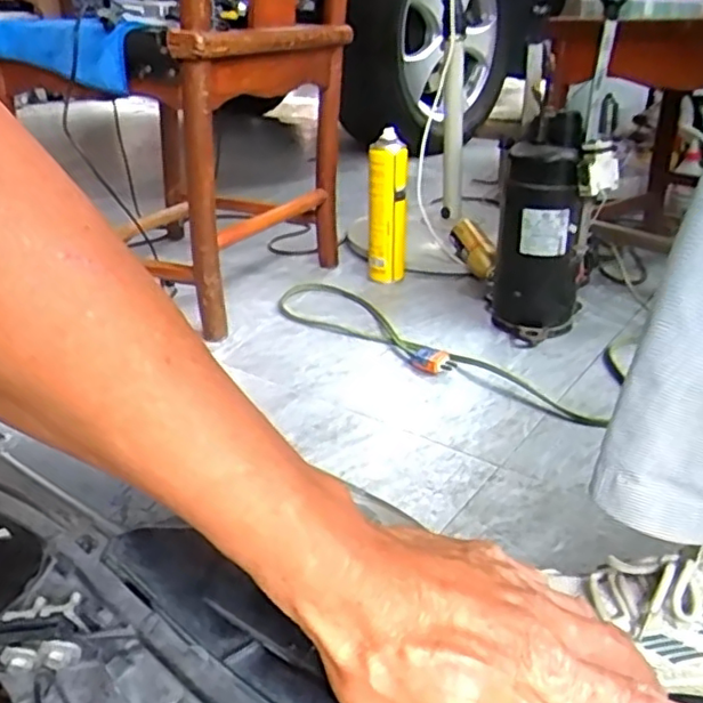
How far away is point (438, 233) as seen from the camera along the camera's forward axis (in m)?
1.376

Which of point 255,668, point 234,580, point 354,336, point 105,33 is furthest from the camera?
point 354,336

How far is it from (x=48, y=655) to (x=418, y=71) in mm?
2012

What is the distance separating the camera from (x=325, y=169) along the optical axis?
4.017ft

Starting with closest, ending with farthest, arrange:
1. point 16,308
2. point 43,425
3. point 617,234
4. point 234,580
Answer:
1. point 16,308
2. point 43,425
3. point 234,580
4. point 617,234

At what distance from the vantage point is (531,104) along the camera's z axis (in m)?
0.941

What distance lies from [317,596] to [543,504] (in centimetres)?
47.7

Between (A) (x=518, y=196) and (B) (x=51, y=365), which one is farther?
(A) (x=518, y=196)

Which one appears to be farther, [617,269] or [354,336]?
[617,269]

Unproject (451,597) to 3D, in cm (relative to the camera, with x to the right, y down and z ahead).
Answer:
(4.0, 9.8, 27.6)

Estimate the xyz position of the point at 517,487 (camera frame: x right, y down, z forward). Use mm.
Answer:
(172, 141, 717)

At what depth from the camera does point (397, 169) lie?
115.8cm

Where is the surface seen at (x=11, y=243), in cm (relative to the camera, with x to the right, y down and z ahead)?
(-11.3, -3.6, 23.0)

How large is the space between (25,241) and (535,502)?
1.908 feet

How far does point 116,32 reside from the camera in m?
0.882

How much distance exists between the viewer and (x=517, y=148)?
1.002 meters

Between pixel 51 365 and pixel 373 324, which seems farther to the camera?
pixel 373 324

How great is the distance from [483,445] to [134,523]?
19.64 inches

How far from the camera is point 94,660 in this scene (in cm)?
30.8

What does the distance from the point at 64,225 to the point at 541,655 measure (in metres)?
0.237

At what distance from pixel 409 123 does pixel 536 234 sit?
113.7cm

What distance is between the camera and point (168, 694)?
0.295 m

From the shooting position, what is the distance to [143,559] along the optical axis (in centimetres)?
33.5
